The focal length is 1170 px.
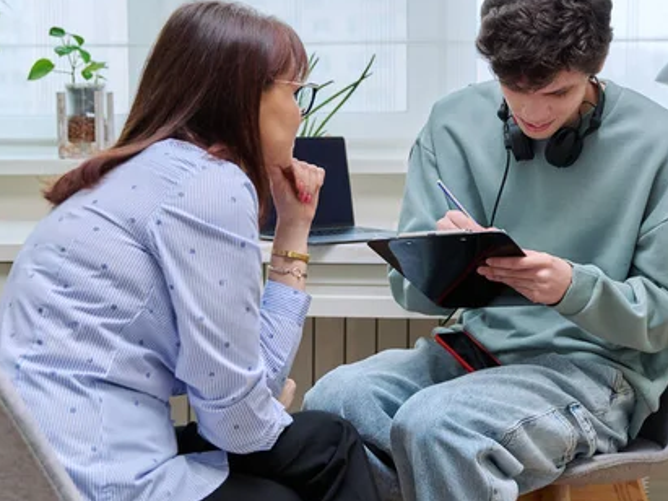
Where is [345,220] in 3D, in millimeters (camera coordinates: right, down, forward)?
(22, -59, 2306)

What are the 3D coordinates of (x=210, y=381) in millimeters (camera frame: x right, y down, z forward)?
(-133, 141, 1268)

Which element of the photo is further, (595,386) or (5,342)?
(595,386)

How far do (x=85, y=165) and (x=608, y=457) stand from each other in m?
0.85

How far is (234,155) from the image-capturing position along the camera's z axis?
1381 millimetres

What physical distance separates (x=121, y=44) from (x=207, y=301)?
5.52 ft

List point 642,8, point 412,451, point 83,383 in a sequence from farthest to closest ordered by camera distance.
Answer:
point 642,8 → point 412,451 → point 83,383

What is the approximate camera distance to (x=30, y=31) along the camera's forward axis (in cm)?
281

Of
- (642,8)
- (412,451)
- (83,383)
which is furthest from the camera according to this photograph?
(642,8)

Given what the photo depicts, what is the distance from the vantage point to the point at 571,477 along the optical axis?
1661 mm

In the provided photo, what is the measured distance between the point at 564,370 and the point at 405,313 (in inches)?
19.6

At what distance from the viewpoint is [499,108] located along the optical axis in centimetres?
185

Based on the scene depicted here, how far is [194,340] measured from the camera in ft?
4.08

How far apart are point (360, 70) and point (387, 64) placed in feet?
0.22

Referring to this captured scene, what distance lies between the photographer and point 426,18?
2.72 m

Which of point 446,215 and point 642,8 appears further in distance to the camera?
point 642,8

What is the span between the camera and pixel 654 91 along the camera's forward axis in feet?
8.79

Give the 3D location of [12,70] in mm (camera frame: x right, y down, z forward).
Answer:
(-778, -435, 2837)

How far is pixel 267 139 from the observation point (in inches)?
56.4

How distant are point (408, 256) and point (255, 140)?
1.09ft

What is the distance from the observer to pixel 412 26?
2.73m

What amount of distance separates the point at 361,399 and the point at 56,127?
1427mm
